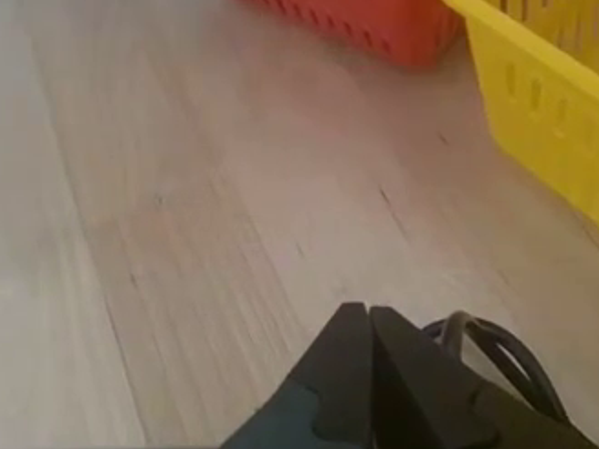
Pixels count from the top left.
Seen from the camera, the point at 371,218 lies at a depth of 0.170 m.
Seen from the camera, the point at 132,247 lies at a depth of 0.180 m.
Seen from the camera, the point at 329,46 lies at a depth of 0.210 m.
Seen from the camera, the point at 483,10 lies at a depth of 0.119 m.
